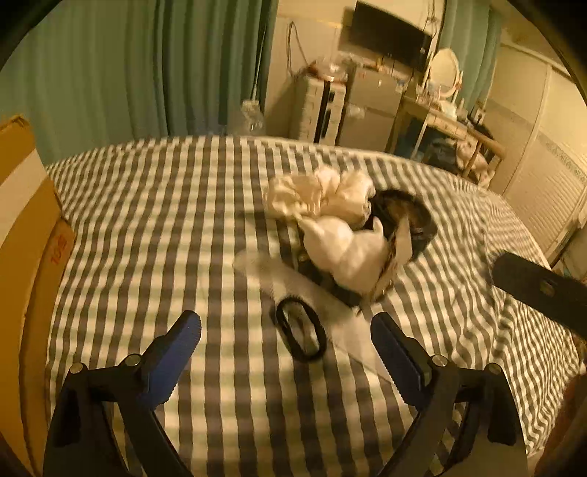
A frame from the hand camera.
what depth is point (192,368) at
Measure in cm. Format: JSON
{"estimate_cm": 11.4}
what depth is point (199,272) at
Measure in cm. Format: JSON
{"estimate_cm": 15.7}
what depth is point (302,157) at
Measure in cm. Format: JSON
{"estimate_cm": 26.3}
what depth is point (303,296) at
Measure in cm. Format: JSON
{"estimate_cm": 15.6}
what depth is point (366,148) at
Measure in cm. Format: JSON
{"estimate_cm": 143.9}
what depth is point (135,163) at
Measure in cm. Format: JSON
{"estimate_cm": 21.9}
